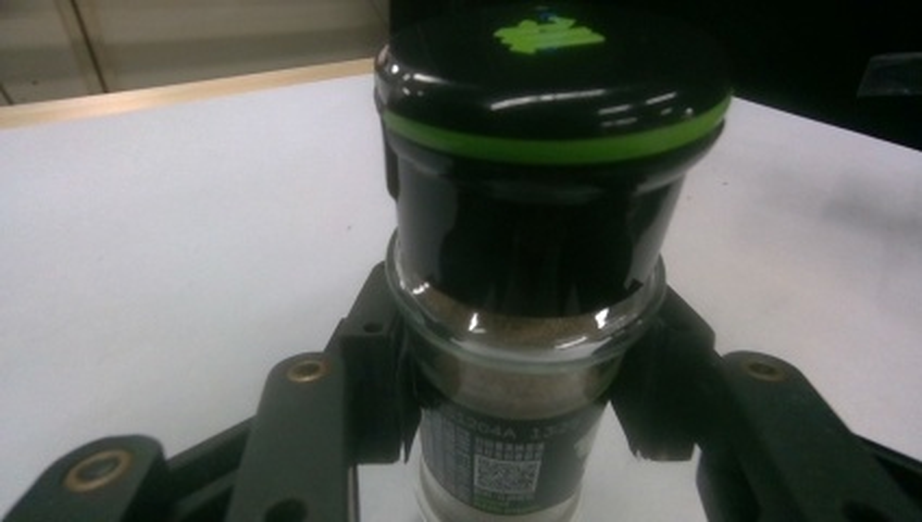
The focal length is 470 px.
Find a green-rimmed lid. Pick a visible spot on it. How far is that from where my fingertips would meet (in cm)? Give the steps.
Where the fingertips would meet: pixel (501, 292), depth: about 11.4 cm
Green-rimmed lid: pixel (540, 83), depth: about 4.7 cm
Ahead = object depth - fingertip depth = 4.7 - 11.4 = -6.7 cm
Right of the fingertips: about -0.2 cm
Down from the fingertips: about -2.5 cm
Total distance = sqrt(ahead^2 + right^2 + down^2) = sqrt((-6.7)^2 + (-0.2)^2 + (-2.5)^2) = 7.2 cm
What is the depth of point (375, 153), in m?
0.311
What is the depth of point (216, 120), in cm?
32.3
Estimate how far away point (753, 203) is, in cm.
31.7
